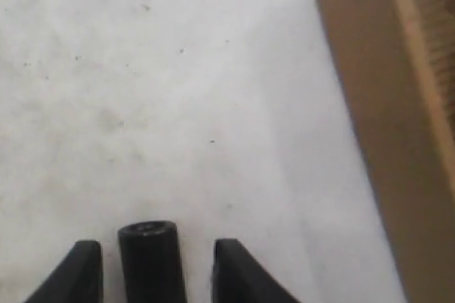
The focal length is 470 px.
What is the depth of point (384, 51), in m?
0.134
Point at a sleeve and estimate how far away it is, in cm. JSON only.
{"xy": [154, 290], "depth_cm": 13.2}
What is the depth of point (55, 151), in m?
0.145
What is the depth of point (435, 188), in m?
0.130
